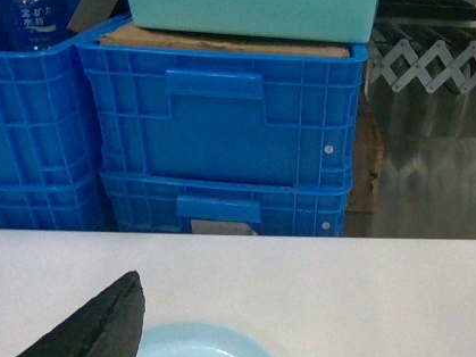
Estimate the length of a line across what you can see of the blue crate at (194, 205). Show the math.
Actual size ≈ 29.5 cm
Edge pixels: (111, 201), (344, 213)
Size in pixels = √((344 − 111)² + (213 − 201)²) = 233 px
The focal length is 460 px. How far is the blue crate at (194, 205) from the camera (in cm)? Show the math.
Distance = focal length × actual size ÷ size in pixels = 460 × 29.5 ÷ 233 = 58.2 cm
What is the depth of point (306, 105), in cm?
50.0
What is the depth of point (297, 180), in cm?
54.3
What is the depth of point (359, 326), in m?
0.426
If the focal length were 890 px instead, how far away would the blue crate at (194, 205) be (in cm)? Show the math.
Distance = focal length × actual size ÷ size in pixels = 890 × 29.5 ÷ 233 = 112.7 cm
